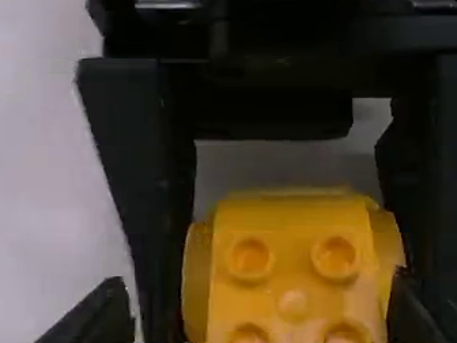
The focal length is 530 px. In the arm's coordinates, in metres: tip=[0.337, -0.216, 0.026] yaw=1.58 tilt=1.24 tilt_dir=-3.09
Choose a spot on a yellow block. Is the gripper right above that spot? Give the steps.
Yellow block: at (294, 298)
Where the gripper would land: (265, 322)
Gap right in the image ≈ 0.006 m
Gap up in the image ≈ 0.004 m
Image right, in the arm's axes = (cos(yaw), sin(yaw)) = (cos(1.58), sin(1.58)) = (-0.009, 1.000)
Image up, in the arm's axes = (-sin(yaw), cos(yaw)) = (-1.000, -0.009)
Move = gap right × image right + gap up × image up = 0.006 × (-0.009, 1.000) + 0.004 × (-1.000, -0.009) = (-0.004, 0.006) m
Goal = tip + move = (0.337, -0.216) + (-0.004, 0.006) = (0.333, -0.210) m
Length of the move = √((-0.004)² + 0.006²) = 0.007 m
Lined up (within 0.02 m)? 0.007 < 0.02, so yes
